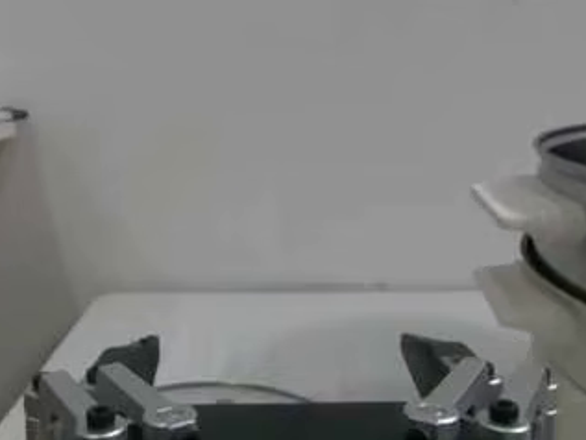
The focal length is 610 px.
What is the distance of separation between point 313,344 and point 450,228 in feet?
0.767

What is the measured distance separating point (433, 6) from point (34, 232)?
54.8 centimetres

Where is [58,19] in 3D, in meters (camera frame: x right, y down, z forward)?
(-0.272, -0.232, 0.681)

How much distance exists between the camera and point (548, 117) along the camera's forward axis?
69.7 cm

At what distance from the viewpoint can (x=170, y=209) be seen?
0.740 meters

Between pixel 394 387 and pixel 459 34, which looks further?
pixel 459 34

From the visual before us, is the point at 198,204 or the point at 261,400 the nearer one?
the point at 261,400

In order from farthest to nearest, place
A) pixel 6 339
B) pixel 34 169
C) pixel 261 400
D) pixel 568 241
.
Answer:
pixel 6 339
pixel 34 169
pixel 261 400
pixel 568 241

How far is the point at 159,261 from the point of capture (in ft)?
2.495

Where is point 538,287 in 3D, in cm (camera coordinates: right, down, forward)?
(14.8, 4.1, 38.1)

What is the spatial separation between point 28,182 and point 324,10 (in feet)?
1.354

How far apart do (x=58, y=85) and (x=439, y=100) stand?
1.451 ft

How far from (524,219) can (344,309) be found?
1.198ft

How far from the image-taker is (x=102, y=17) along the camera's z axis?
679 mm

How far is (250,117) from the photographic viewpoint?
0.705 meters

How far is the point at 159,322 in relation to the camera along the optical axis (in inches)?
26.40

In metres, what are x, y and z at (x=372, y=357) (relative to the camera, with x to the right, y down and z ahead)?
(0.074, 0.130, 0.590)

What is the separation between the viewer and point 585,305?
34.3 centimetres

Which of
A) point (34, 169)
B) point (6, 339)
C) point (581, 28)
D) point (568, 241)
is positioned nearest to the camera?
point (568, 241)

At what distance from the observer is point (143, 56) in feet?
2.261

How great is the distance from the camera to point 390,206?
73.0 cm

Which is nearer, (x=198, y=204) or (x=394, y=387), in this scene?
(x=394, y=387)

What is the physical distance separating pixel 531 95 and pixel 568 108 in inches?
1.71
